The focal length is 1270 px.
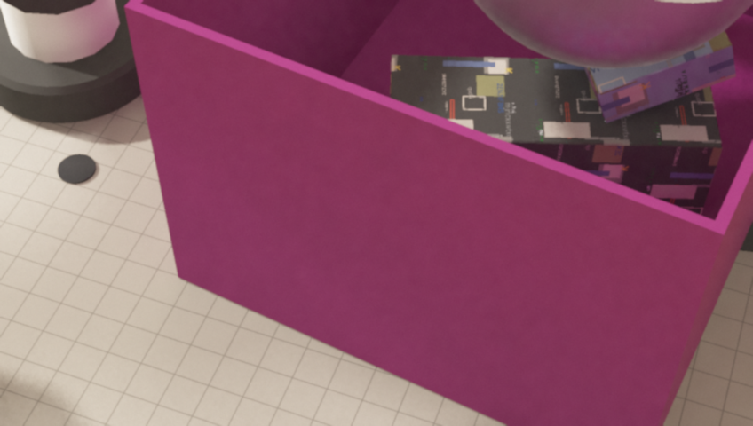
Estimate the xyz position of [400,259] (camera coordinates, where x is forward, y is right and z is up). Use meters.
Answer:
(0.651, 0.013, -0.024)

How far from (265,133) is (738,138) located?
0.37m

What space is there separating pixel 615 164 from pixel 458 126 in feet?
0.78

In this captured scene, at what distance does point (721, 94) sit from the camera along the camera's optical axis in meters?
0.88

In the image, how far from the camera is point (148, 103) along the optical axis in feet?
2.17

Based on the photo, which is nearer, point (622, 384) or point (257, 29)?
point (622, 384)

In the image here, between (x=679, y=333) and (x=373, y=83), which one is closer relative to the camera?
(x=679, y=333)

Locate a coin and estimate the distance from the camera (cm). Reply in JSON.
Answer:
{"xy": [76, 169], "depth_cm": 83.8}

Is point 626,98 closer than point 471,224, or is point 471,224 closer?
point 471,224

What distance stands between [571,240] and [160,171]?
0.25 metres

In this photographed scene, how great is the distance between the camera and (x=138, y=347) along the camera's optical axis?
75.1 cm

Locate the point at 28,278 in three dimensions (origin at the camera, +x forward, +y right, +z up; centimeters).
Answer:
(78.3, -21.5, -4.0)

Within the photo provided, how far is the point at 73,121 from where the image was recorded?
86.1 centimetres

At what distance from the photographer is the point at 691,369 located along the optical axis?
74.3 cm

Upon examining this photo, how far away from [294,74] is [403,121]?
5.7cm

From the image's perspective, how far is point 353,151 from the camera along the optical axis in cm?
60.6

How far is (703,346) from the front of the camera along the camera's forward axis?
29.65 inches

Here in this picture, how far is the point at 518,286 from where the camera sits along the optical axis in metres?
0.62
